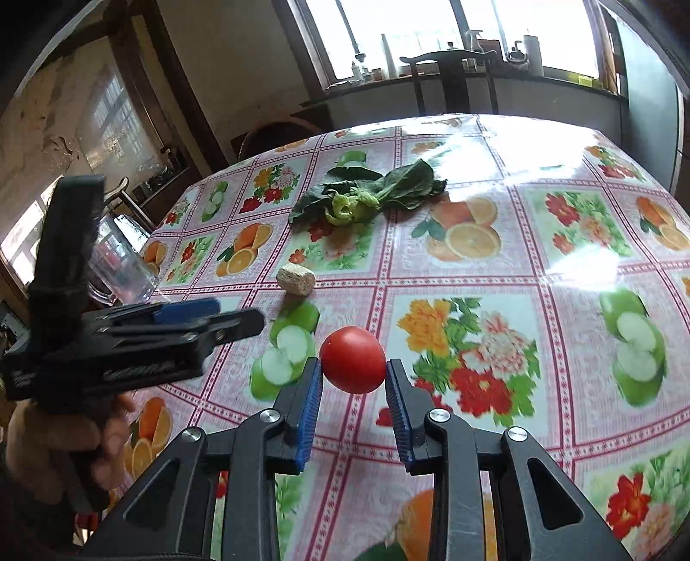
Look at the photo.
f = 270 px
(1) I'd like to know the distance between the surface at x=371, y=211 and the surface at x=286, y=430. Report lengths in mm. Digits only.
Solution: 223
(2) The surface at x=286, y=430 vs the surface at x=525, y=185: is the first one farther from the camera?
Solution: No
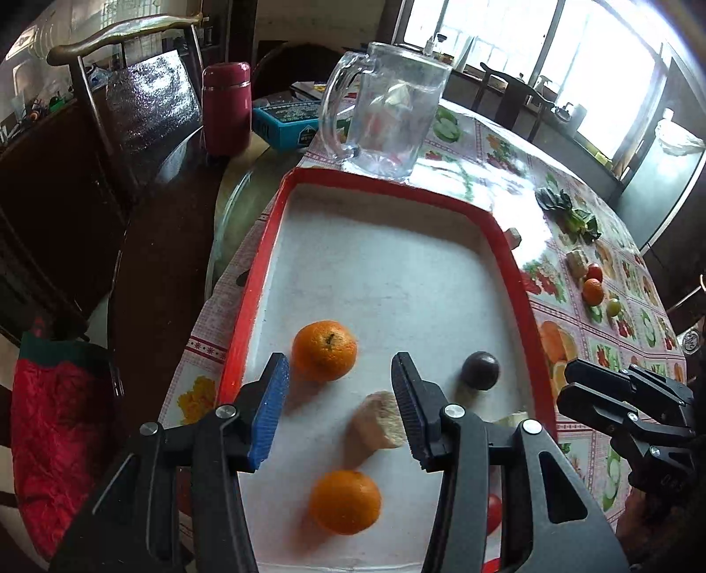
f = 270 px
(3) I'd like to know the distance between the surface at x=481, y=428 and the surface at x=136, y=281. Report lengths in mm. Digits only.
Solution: 261
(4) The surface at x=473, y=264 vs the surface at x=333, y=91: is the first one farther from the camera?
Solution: Yes
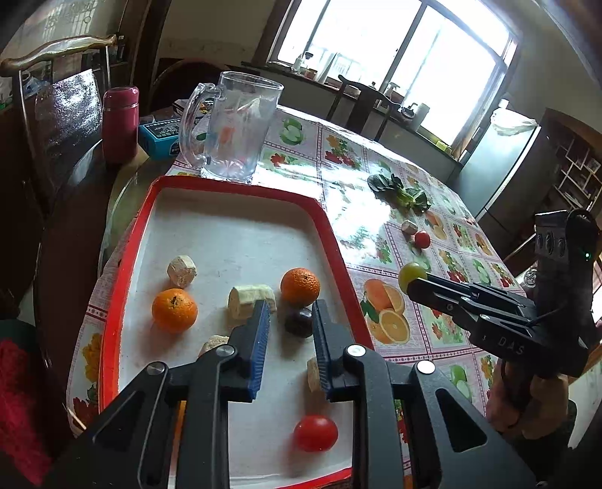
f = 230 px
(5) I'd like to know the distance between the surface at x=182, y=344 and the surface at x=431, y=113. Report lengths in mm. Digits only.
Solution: 2015
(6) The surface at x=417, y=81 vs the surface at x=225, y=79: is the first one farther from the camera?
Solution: Yes
